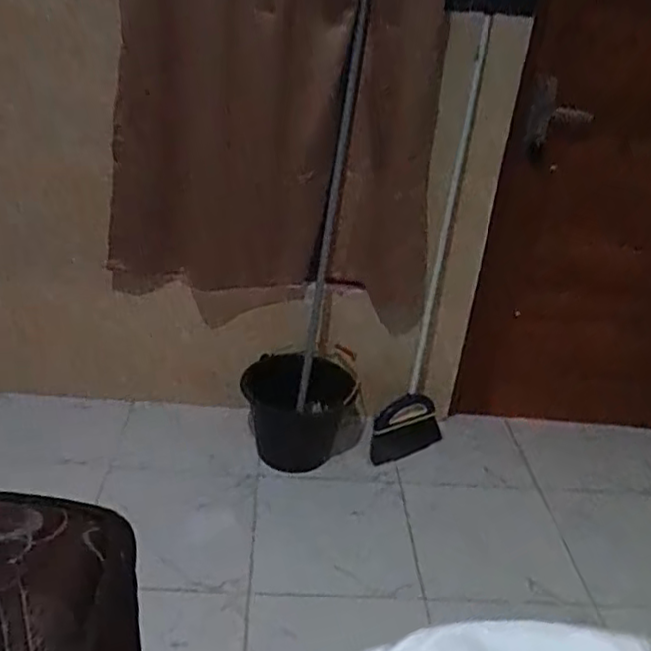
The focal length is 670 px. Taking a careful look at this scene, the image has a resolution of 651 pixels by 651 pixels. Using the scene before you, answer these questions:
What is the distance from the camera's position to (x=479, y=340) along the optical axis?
1.929 m

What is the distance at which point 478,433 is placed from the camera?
1904mm

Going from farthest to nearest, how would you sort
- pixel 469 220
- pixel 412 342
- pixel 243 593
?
pixel 412 342 > pixel 469 220 > pixel 243 593

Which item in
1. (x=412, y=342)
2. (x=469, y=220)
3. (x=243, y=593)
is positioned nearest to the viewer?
(x=243, y=593)

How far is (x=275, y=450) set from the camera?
5.913 ft

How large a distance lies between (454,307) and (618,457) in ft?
2.098

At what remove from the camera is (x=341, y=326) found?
70.20 inches

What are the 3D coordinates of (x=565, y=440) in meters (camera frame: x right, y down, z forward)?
(0.687, 0.329, 1.924)

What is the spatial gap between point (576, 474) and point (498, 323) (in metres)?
0.459

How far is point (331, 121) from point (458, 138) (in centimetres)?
29.2

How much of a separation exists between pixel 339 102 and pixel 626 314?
103.4 centimetres

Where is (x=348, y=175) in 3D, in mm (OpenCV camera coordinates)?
(52, -344, 1543)

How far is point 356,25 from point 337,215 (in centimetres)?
43.6

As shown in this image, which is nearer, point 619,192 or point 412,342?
point 619,192

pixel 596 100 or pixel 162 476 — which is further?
pixel 162 476

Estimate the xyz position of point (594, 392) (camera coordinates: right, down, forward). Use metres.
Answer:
(0.809, 0.203, 2.022)

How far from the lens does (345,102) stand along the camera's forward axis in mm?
1405

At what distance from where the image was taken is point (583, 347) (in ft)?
6.398

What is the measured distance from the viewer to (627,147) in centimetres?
156.7

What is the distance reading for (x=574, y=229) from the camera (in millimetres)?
1709

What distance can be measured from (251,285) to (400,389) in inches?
20.00

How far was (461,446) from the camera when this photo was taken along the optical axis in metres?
1.866

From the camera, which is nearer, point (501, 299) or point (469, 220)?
point (469, 220)
